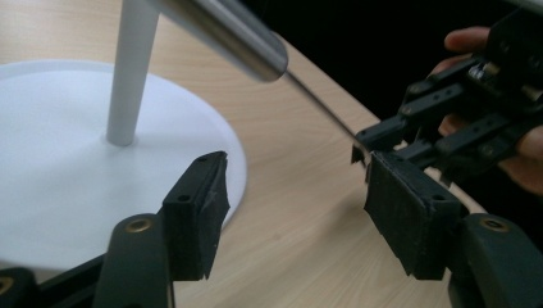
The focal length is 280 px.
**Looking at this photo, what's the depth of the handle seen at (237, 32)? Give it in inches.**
2.8in

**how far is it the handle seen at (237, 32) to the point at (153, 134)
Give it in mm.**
182mm

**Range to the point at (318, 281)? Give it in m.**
0.211m

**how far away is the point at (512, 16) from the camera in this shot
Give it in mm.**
159mm

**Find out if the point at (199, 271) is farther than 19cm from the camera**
no

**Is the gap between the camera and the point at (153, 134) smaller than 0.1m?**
no

